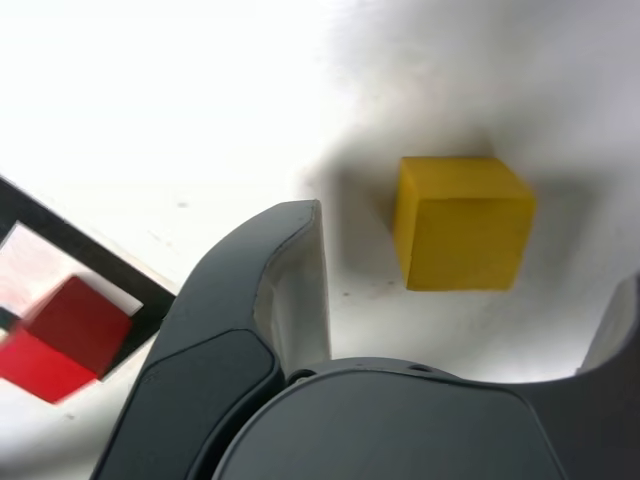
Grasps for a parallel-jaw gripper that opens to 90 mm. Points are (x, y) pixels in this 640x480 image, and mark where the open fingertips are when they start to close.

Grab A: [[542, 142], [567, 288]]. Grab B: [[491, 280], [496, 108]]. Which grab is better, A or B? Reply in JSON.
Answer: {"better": "B", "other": "slips"}

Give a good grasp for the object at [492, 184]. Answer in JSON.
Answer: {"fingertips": [[358, 265], [549, 200]]}

